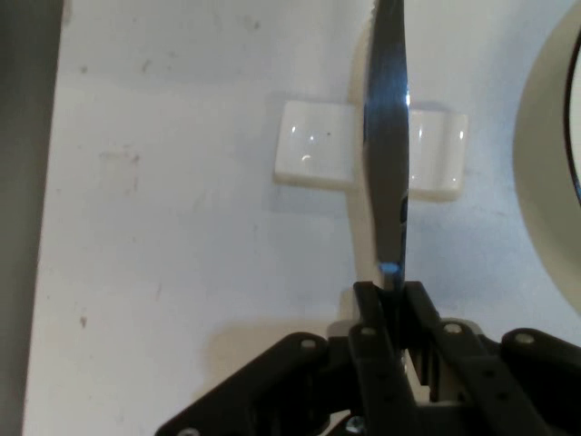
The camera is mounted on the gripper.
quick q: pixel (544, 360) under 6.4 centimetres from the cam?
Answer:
No
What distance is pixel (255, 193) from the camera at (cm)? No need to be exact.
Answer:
23 centimetres, roughly.
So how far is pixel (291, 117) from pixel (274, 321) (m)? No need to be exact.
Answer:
Estimated: 0.08 metres.
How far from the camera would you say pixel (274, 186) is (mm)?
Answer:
Looks like 233 millimetres.
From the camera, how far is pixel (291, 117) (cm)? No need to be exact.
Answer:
It's roughly 22 centimetres from the lens.
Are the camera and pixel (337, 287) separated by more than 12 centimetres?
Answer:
Yes
